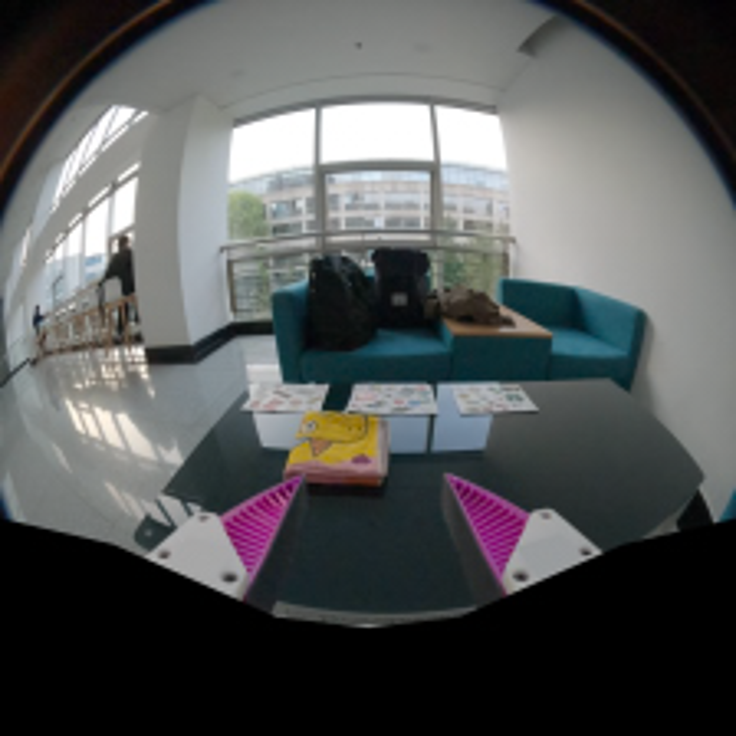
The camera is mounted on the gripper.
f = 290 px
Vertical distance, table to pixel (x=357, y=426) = 28 mm
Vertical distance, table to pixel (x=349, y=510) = 0 mm
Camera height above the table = 345 mm
